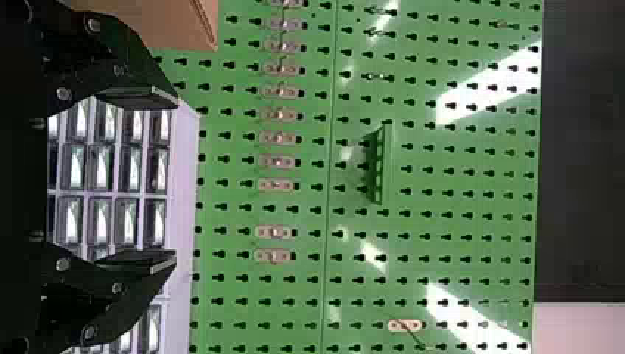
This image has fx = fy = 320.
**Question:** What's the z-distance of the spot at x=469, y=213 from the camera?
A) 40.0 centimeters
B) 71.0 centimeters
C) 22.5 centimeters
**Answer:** B

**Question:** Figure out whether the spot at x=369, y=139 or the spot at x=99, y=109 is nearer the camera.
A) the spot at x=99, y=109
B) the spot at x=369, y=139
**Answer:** A

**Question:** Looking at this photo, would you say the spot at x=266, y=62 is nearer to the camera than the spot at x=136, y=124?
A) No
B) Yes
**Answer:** A

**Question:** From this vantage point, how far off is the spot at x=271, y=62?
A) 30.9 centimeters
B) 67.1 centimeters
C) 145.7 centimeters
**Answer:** B

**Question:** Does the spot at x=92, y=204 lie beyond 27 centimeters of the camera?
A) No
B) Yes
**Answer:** B

